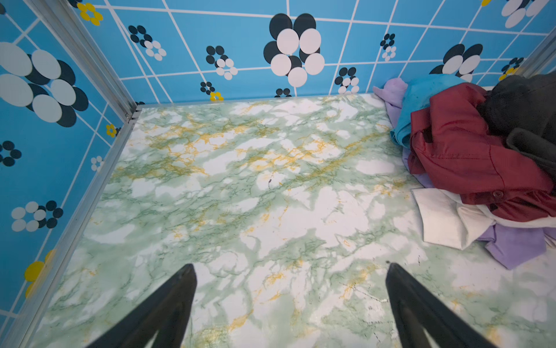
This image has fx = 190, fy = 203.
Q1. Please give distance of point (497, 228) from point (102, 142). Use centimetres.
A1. About 83.2 centimetres.

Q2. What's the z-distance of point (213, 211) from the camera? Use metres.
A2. About 0.359 metres.

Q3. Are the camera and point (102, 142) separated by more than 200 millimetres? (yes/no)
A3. Yes.

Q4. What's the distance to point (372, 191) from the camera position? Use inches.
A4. About 15.3 inches.

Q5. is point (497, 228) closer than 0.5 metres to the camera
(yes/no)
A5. Yes.

